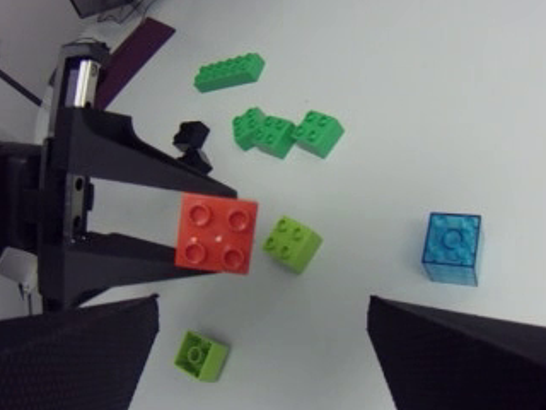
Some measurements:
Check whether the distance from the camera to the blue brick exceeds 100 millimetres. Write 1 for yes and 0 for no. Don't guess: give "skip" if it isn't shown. 1
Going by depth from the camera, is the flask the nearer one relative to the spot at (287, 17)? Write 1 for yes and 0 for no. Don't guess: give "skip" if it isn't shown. skip
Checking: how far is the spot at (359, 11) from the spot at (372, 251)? about 290 millimetres
